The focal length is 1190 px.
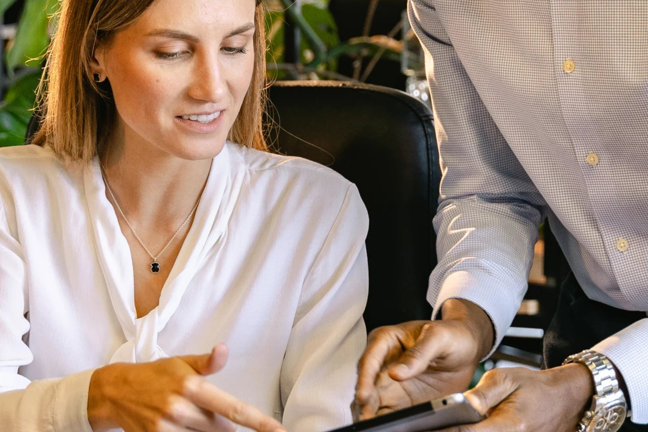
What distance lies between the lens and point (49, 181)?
1607 millimetres

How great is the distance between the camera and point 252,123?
65.6 inches

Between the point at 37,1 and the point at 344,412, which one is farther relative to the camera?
the point at 37,1

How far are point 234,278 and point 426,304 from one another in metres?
0.27

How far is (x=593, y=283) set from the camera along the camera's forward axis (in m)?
1.56

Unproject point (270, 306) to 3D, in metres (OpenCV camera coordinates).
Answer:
(-0.07, 0.11, 1.51)

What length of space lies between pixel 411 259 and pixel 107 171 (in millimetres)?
435

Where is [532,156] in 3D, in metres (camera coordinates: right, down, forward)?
(0.27, -0.08, 1.51)

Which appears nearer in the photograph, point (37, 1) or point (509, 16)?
point (509, 16)

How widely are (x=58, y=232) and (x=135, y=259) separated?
104mm

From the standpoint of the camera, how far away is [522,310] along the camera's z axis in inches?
103

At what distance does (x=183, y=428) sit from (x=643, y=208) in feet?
2.06

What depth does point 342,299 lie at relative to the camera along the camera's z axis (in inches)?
59.0

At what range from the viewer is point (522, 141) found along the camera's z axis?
151 centimetres

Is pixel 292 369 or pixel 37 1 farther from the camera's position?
pixel 37 1

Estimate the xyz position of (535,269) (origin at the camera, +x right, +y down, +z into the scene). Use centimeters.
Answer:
(47, 12, 260)

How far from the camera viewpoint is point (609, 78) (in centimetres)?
139

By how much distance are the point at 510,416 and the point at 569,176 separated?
0.48 m

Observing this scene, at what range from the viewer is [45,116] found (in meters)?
1.72

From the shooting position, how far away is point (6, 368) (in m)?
1.46

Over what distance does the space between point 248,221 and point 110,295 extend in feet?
0.65
